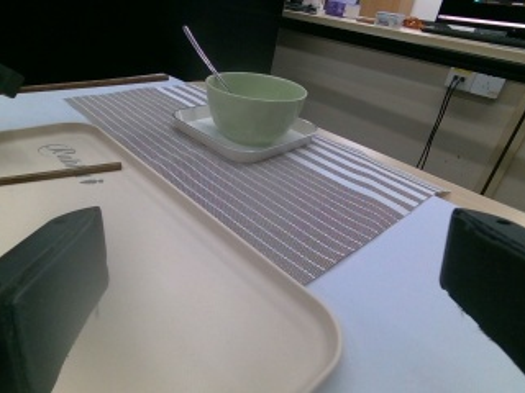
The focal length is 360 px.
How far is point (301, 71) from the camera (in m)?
1.572
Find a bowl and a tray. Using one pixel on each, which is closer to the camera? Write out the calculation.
Bowl: pixel (255, 112), depth ≈ 38.4 cm
Tray: pixel (302, 130), depth ≈ 48.1 cm
Compare the depths: 38.4 < 48.1
Answer: bowl
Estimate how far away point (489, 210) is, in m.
0.396
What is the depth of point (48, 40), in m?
0.857
